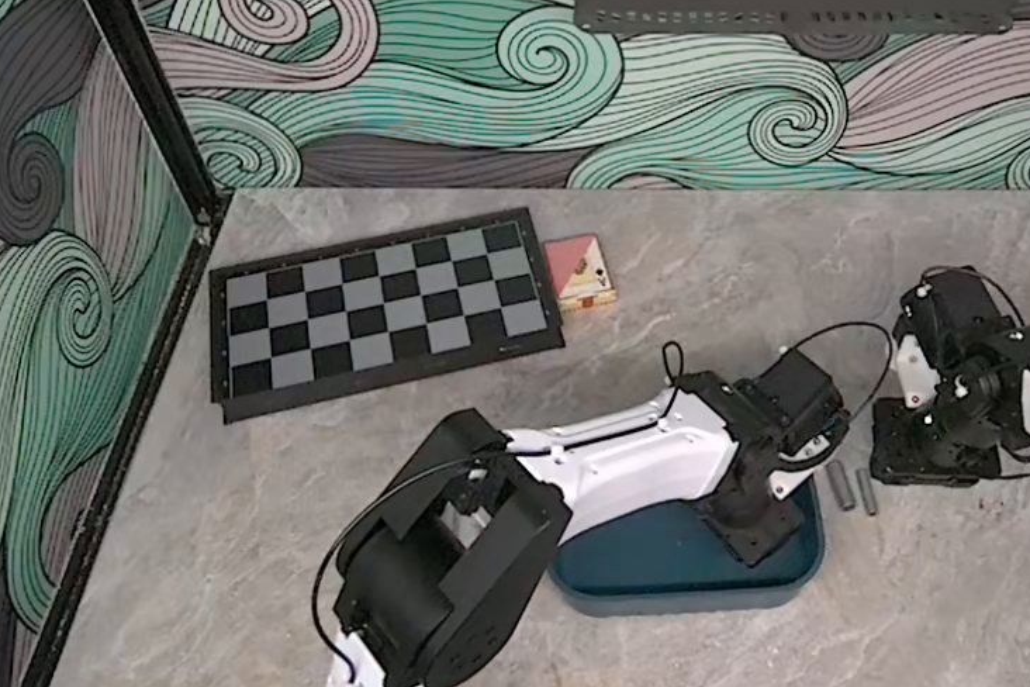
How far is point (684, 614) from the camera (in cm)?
89.4
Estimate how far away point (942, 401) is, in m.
0.78
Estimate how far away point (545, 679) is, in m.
0.87
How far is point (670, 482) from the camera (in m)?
0.66
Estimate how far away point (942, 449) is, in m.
0.80
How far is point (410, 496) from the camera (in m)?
0.56
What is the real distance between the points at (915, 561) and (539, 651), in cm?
35.0
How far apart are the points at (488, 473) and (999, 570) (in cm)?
56.6
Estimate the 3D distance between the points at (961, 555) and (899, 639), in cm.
10.4
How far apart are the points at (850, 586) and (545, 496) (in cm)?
47.6
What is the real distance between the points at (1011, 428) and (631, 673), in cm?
40.1
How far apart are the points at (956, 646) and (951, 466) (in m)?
0.20
